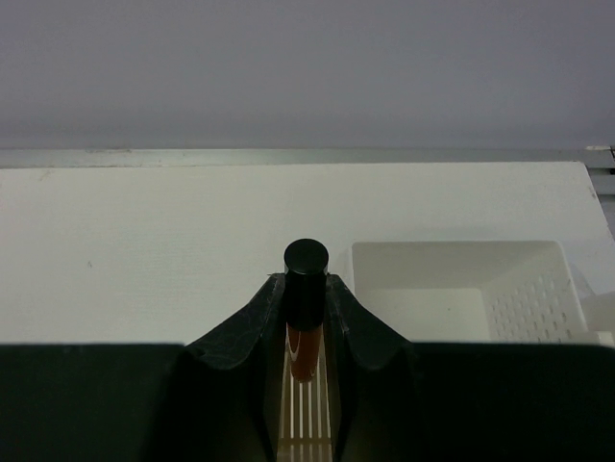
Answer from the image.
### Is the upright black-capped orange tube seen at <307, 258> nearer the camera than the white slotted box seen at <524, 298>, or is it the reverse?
Out of the upright black-capped orange tube seen at <307, 258> and the white slotted box seen at <524, 298>, closest to the camera is the upright black-capped orange tube.

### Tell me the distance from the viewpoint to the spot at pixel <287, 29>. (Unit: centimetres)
In this image, the depth of the spot at pixel <287, 29> is roughly 24.9 centimeters.

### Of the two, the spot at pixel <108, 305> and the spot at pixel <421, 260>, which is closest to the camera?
The nearer to the camera, of the spot at pixel <108, 305> and the spot at pixel <421, 260>, is the spot at pixel <421, 260>.

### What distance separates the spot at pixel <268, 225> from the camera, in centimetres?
From the viewpoint of this photo, the spot at pixel <268, 225> is 31.4 centimeters away.

